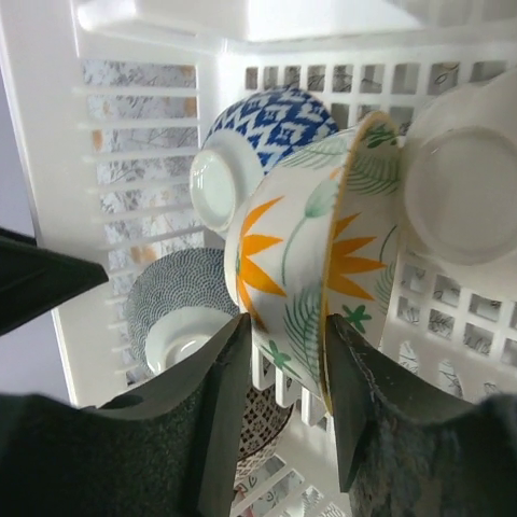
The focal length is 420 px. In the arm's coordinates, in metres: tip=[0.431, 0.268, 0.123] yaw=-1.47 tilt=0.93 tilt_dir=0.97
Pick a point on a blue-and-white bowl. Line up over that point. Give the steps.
Blue-and-white bowl: at (278, 121)
Going straight down, the gripper lands at: (288, 316)
Error right in the picture ≈ -0.083 m
Error up in the picture ≈ 0.066 m
Picture right, in the arm's axes = (cos(yaw), sin(yaw)) = (cos(-1.47), sin(-1.47)) = (0.101, -0.995)
Picture up, in the arm's axes = (-sin(yaw), cos(yaw)) = (0.995, 0.101)
Move = error right × picture right + error up × picture up = -0.083 × (0.101, -0.995) + 0.066 × (0.995, 0.101) = (0.057, 0.089) m
New position = tip + move = (0.431, 0.268) + (0.057, 0.089) = (0.488, 0.357) m
Distance to move = √(0.057² + 0.089²) = 0.106 m
Lined up before the move (within 0.02 m)? 0.106 ≥ 0.02, so no
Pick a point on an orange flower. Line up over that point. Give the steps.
Orange flower: at (249, 274)
Going straight down, the gripper lands at: (288, 316)
Error right in the picture ≈ -0.013 m
Error up in the picture ≈ 0.014 m
Picture right, in the arm's axes = (cos(yaw), sin(yaw)) = (cos(-1.47), sin(-1.47)) = (0.101, -0.995)
Picture up, in the arm's axes = (-sin(yaw), cos(yaw)) = (0.995, 0.101)
Move = error right × picture right + error up × picture up = -0.013 × (0.101, -0.995) + 0.014 × (0.995, 0.101) = (0.013, 0.014) m
New position = tip + move = (0.431, 0.268) + (0.013, 0.014) = (0.444, 0.282) m
Distance to move = √(0.013² + 0.014²) = 0.019 m
Lined up before the move (within 0.02 m)? 0.019 < 0.02, so yes
